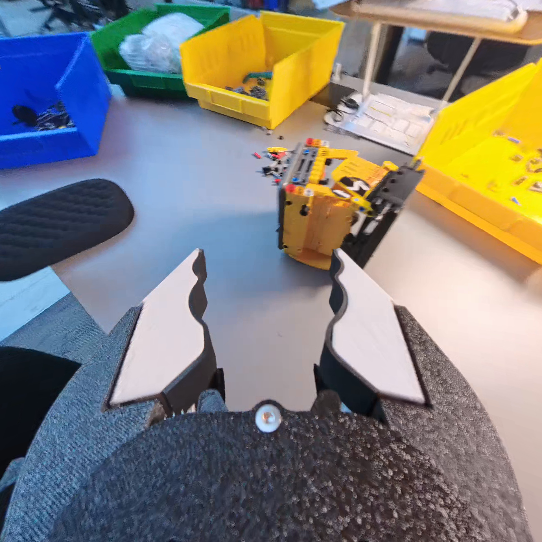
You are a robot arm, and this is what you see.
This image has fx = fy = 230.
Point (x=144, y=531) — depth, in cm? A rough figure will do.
4 cm
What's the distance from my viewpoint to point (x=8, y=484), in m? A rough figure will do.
0.22 m
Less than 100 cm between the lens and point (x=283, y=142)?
yep
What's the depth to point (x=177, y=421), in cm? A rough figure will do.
5 cm
